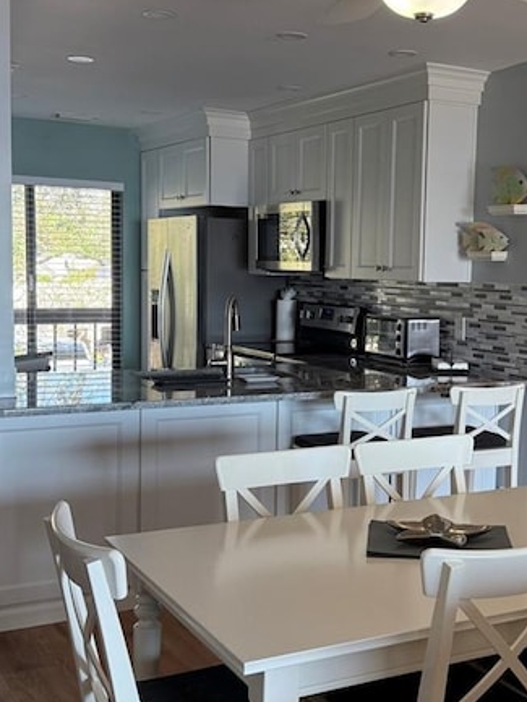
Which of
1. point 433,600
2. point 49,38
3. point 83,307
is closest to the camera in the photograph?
point 433,600

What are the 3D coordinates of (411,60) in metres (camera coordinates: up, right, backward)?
(1.45, 0.74, -4.65)

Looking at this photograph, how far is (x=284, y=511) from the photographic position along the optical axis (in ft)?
14.1

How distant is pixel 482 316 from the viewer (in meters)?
4.99

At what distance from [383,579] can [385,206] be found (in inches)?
131

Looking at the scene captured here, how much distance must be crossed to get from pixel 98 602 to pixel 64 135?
6020 mm

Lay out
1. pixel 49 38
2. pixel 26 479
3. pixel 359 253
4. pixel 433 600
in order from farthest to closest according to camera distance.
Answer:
pixel 359 253 → pixel 49 38 → pixel 26 479 → pixel 433 600

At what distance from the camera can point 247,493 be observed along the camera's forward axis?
2.75 meters

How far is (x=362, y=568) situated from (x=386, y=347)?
3282mm

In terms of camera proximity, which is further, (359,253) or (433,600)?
(359,253)

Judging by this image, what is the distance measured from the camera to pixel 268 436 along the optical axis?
4181mm

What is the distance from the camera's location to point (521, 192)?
14.9 feet

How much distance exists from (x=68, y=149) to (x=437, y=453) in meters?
5.11

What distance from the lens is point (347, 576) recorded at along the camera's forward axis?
7.08ft

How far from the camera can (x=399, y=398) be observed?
3695 mm

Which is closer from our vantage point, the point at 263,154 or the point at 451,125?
the point at 451,125

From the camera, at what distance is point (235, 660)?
5.66 feet

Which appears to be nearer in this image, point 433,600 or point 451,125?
point 433,600

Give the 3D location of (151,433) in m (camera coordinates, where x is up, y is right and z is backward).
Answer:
(-0.34, -0.46, -3.94)

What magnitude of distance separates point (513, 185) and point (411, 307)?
51.7 inches

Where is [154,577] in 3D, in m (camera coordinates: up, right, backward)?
(-0.52, -0.24, -2.17)

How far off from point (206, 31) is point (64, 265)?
357cm

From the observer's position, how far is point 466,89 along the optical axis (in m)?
4.82
